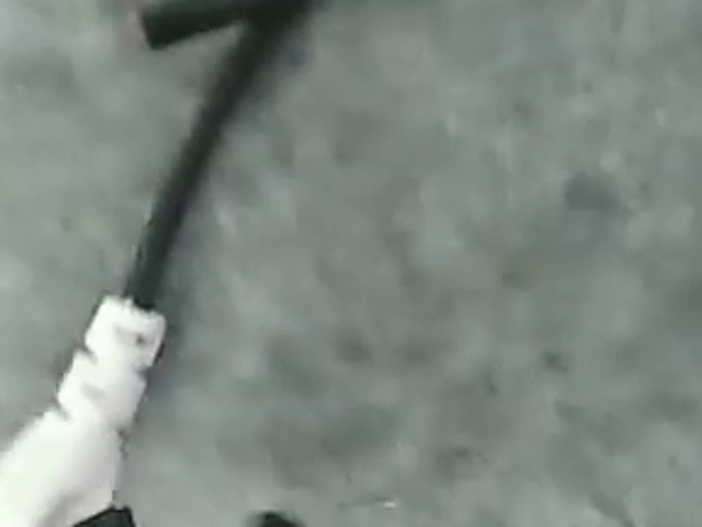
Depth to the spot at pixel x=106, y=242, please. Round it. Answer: 13 cm
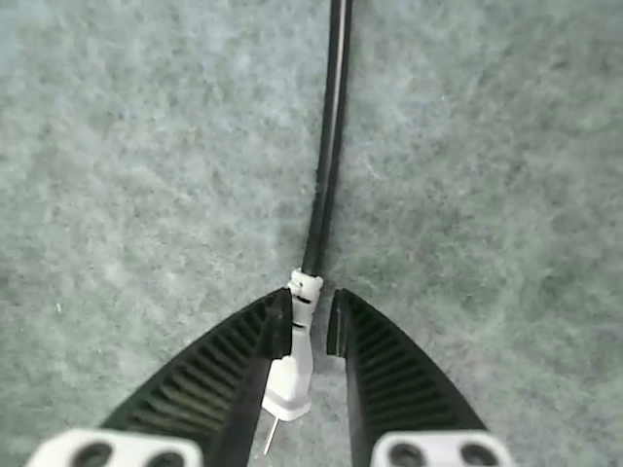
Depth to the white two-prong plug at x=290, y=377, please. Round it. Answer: 13 cm
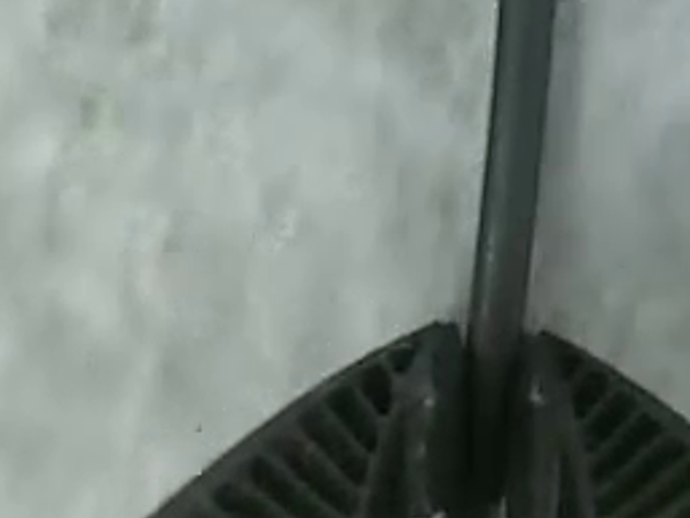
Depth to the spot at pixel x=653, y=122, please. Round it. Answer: 12 cm
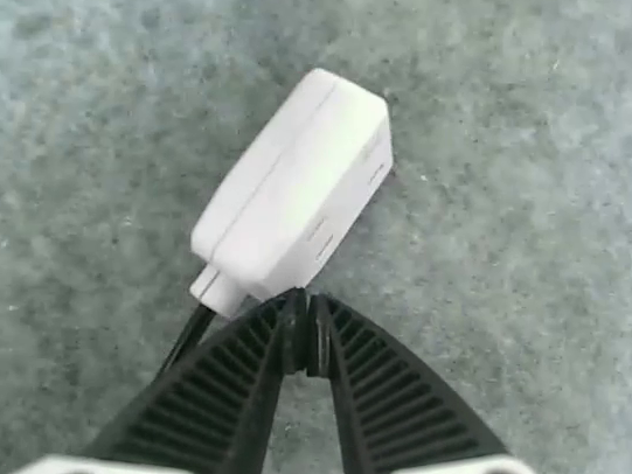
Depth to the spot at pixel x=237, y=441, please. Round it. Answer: 9 cm
